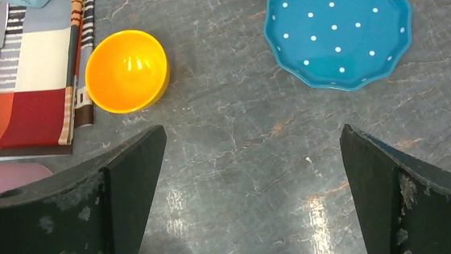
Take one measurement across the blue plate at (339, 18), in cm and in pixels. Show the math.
Actual size ≈ 19.4 cm
Edge pixels: (271, 46), (410, 7)
Apparent size = √((410 - 271)² + (46 - 7)²) = 144 px
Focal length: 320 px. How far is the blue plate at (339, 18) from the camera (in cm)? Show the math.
Depth = focal length × actual size / apparent size = 320 × 19.4 / 144 = 43.1 cm
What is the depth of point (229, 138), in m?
0.428
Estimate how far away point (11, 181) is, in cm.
37.3
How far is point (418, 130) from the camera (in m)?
0.404
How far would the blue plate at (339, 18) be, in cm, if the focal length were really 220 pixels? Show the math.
Depth = focal length × actual size / apparent size = 220 × 19.4 / 144 = 29.6 cm
